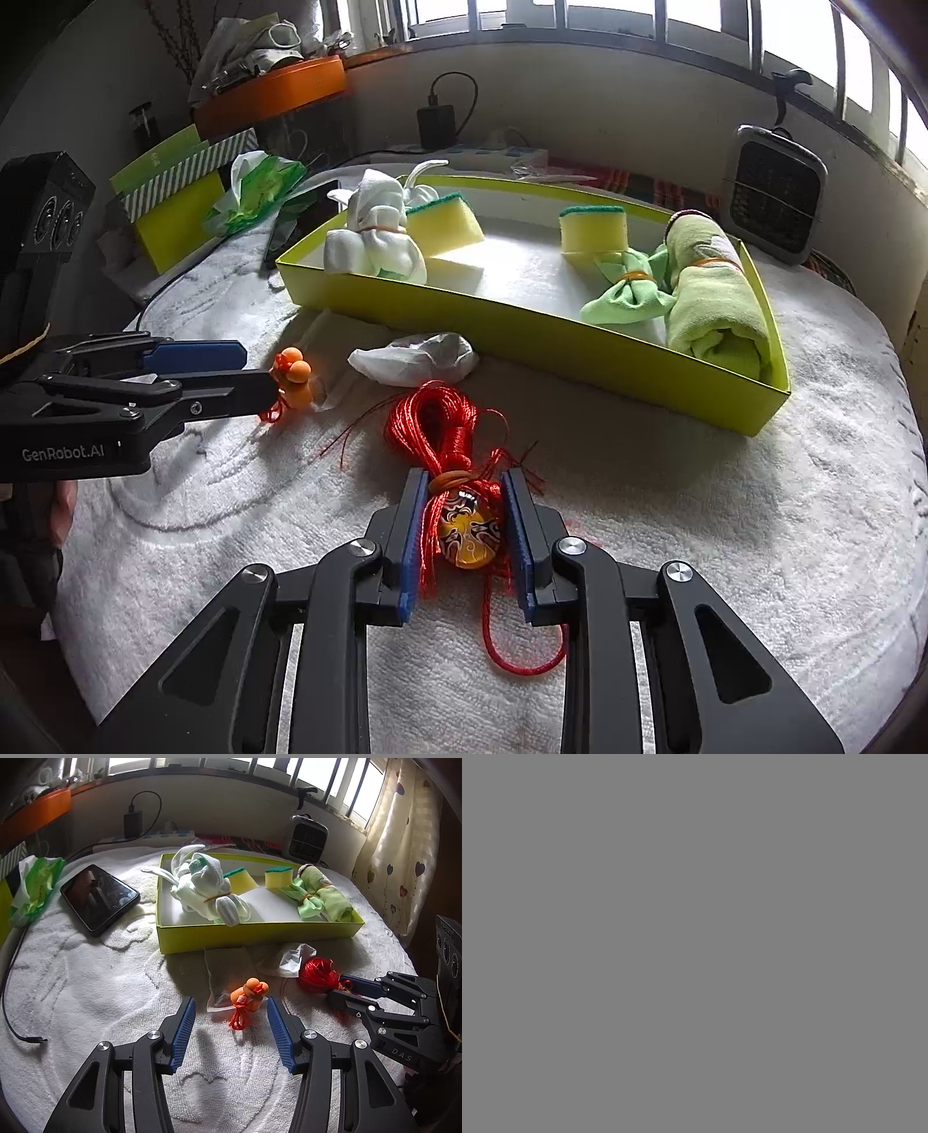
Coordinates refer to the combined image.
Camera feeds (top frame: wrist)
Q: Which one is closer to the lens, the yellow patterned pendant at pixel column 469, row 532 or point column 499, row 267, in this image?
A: yellow patterned pendant at pixel column 469, row 532
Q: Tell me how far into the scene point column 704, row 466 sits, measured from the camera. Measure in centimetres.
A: 12.2
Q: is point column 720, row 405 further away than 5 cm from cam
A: Yes
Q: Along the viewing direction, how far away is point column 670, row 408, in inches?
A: 5.5
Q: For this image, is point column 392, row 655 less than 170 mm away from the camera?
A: Yes
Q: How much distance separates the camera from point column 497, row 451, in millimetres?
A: 133
